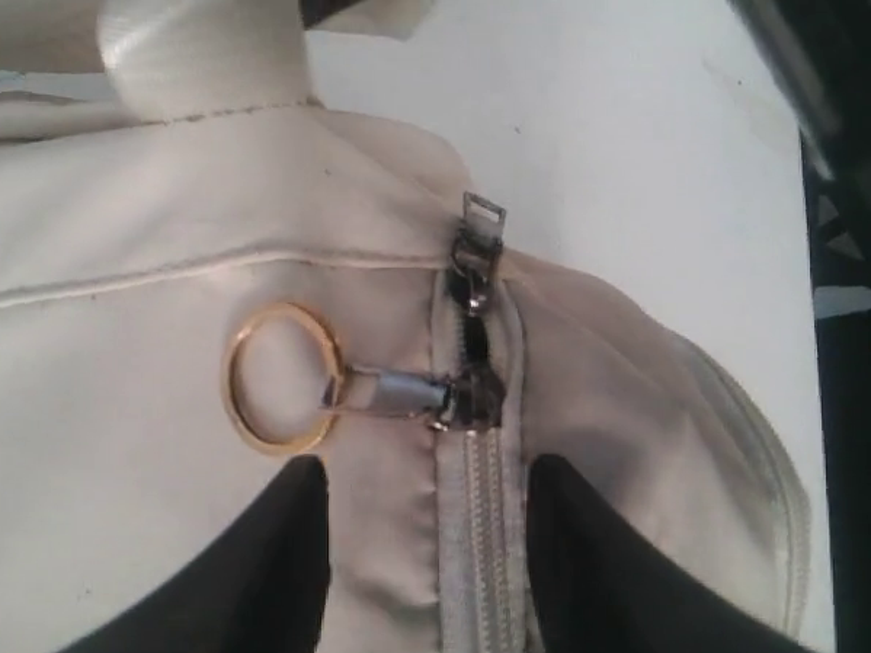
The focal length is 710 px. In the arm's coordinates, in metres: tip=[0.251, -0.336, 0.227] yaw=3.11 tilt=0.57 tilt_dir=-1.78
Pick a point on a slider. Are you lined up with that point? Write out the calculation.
Slider: pixel (471, 400)
Where the gripper would land: (417, 502)
Offset right in the picture: about 0.009 m
Offset up in the picture: about 0.018 m
Picture right, in the arm's axes = (cos(yaw), sin(yaw)) = (cos(3.11), sin(3.11)) = (-1.000, 0.032)
Picture up, in the arm's axes = (-sin(yaw), cos(yaw)) = (-0.032, -1.000)
Move = offset right * picture right + offset up * picture up = 0.009 * (-1.000, 0.032) + 0.018 * (-0.032, -1.000) = (-0.010, -0.018) m
Target = tip + move = (0.251, -0.336) + (-0.010, -0.018) = (0.241, -0.354) m
Length of the move = sqrt((-0.010)^2 + (-0.018)^2) = 0.021 m
Lined up (within 0.02 m)? 0.021 >= 0.02, so no
